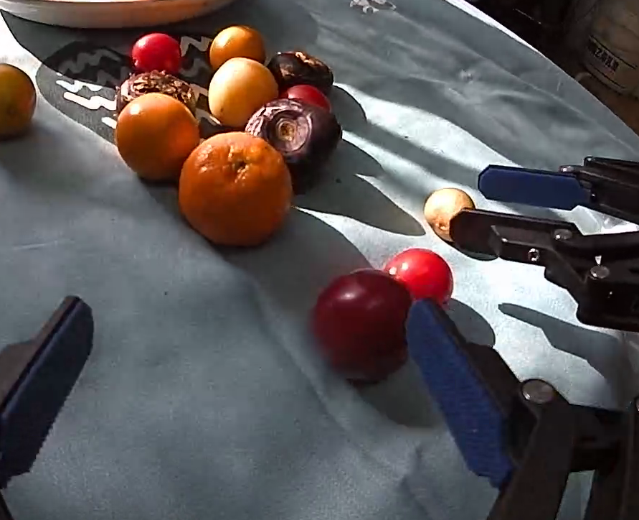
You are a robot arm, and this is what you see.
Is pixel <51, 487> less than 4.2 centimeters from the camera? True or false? False.
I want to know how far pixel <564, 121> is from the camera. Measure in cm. 33.8 centimeters.
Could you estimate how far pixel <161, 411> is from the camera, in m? 0.133 meters.
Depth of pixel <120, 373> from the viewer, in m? 0.136 meters.
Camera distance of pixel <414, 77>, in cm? 32.0 centimeters.
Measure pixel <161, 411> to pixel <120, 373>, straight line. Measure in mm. 19 millimeters.
